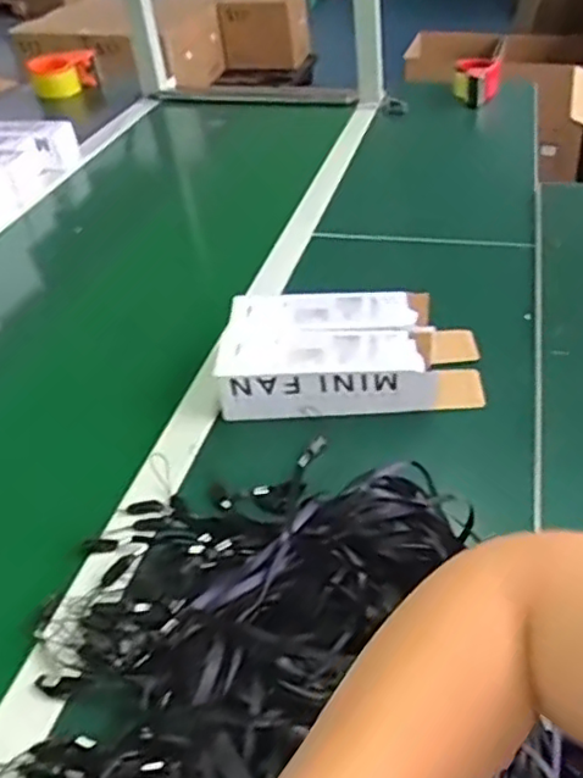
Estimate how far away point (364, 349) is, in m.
0.68
